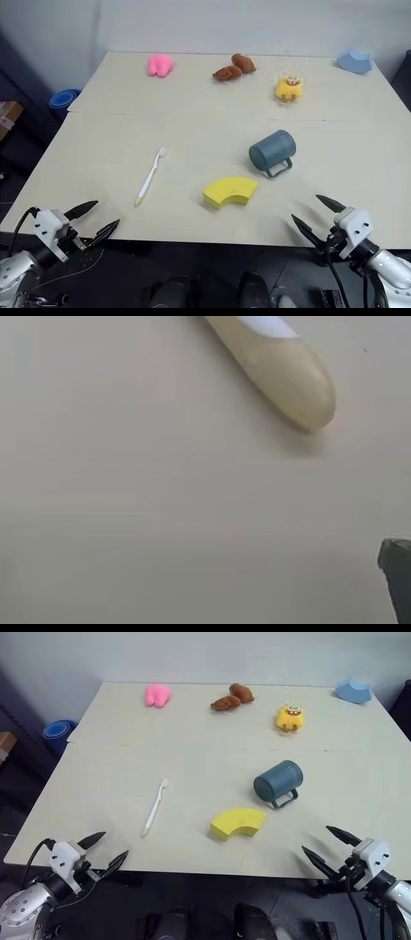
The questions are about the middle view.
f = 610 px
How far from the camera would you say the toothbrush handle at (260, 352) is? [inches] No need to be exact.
6 inches
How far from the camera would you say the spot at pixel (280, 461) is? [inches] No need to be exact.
6 inches
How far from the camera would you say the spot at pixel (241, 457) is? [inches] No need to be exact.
6 inches
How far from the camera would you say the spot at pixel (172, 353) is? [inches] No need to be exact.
6 inches
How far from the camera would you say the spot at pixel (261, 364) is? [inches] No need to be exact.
5 inches
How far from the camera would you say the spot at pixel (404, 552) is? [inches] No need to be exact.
4 inches
